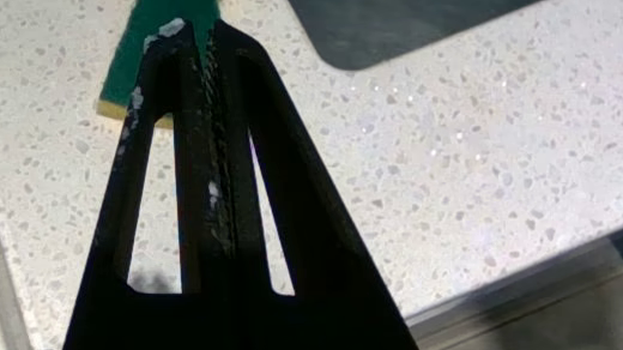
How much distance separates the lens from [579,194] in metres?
0.337

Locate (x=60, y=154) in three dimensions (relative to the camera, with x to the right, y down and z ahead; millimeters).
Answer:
(-104, -8, 313)

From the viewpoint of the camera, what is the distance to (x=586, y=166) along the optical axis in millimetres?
342

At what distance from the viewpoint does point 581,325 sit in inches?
50.13

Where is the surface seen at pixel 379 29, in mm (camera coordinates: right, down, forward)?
(49, -113, 620)

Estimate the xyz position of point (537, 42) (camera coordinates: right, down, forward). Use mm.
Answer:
(94, -58, 362)

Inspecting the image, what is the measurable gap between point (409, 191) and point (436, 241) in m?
0.022

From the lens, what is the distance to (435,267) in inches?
12.52

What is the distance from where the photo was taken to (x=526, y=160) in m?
0.340

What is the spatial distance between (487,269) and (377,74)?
0.293 feet

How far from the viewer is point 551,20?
0.366m

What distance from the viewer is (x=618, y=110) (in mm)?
354

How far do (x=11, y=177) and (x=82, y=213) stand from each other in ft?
0.113

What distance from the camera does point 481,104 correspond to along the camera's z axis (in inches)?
13.64

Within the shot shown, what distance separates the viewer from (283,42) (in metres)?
0.338

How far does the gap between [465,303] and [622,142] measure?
3.74 inches
